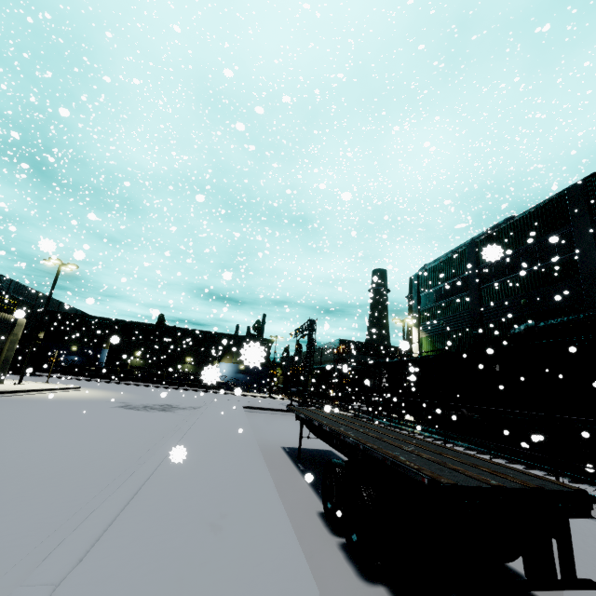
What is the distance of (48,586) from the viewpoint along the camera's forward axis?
9.02 feet

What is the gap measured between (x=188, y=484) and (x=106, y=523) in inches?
77.4

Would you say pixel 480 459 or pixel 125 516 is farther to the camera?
pixel 480 459

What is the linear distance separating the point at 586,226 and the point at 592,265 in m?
2.32

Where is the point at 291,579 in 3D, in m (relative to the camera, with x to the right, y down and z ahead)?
(-0.07, 3.09, 3.26)

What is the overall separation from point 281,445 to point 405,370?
13.4m

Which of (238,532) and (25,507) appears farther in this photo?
(25,507)

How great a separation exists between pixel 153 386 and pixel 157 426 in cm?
3321

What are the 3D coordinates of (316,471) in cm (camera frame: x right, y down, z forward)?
(57, 545, 934)

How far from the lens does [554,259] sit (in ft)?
35.5

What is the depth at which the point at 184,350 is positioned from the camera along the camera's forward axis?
5050 cm

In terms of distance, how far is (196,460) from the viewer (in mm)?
7449

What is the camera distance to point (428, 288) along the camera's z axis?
30.0 m

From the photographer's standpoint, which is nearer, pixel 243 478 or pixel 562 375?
pixel 243 478

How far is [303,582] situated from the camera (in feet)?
10.6

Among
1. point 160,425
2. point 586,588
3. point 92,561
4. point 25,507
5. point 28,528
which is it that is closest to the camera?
point 92,561

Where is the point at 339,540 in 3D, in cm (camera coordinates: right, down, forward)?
(72, 423, 519)

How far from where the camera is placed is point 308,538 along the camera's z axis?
5.14 meters

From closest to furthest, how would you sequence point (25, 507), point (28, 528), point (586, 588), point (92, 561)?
point (92, 561) < point (586, 588) < point (28, 528) < point (25, 507)

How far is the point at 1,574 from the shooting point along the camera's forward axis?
129 inches

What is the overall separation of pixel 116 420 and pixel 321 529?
38.5ft

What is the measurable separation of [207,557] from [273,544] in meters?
0.87

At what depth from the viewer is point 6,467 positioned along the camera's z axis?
6.39 m
